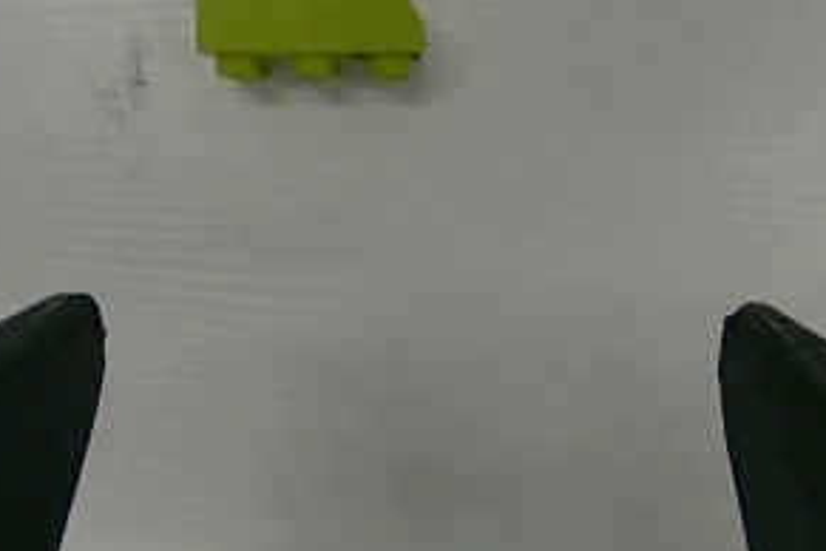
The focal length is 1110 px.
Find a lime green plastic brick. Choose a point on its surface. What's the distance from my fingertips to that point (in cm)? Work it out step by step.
Where the fingertips would meet: at (401, 323), depth ~ 14.9 cm
Lime green plastic brick: at (319, 15), depth ~ 22.5 cm
Ahead = object depth - fingertip depth = 22.5 - 14.9 = 7.6 cm
Right of the fingertips ~ -2.0 cm
Down from the fingertips ~ -5.4 cm
Straight-line distance = sqrt(ahead**2 + right**2 + down**2) = sqrt(7.6**2 + (-2.0)**2 + (-5.4)**2) = 9.5 cm
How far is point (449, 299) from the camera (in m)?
0.263
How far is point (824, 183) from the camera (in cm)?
26.5
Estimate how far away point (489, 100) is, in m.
0.261
